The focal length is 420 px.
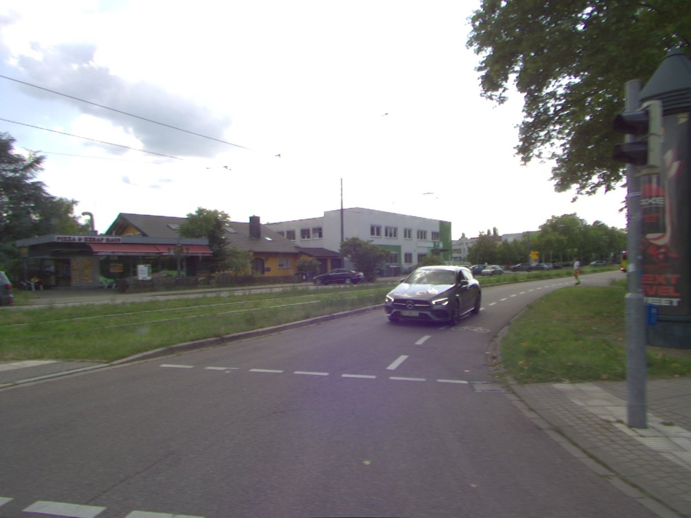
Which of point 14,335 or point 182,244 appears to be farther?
point 182,244

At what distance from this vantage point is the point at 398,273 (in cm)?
5837

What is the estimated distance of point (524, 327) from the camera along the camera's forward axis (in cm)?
940

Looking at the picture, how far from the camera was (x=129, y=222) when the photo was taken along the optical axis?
156 ft

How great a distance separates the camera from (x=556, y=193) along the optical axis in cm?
2275

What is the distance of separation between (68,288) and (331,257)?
29072 millimetres

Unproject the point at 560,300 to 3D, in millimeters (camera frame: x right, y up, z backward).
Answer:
(7721, -1435, -14974)

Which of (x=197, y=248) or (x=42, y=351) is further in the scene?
(x=197, y=248)

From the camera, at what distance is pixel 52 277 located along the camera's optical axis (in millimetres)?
33472

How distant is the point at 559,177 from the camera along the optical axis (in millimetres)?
19873

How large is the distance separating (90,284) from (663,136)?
37846 millimetres

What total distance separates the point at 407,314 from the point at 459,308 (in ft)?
4.77

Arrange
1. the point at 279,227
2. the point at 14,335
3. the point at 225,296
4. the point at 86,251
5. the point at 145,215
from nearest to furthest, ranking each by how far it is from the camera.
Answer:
the point at 14,335 < the point at 225,296 < the point at 86,251 < the point at 145,215 < the point at 279,227

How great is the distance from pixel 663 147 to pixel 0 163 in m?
64.6

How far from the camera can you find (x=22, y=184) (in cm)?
5010

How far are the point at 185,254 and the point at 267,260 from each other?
14289mm

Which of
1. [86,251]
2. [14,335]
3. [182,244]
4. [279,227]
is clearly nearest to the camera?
[14,335]

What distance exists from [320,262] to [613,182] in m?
36.3

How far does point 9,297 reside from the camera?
18.0m

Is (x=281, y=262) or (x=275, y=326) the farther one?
(x=281, y=262)

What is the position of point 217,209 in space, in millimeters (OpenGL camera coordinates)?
(-12496, 4638, -41949)

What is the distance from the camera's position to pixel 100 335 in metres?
9.10

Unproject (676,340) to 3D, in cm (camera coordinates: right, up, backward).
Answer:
(578, -137, -722)
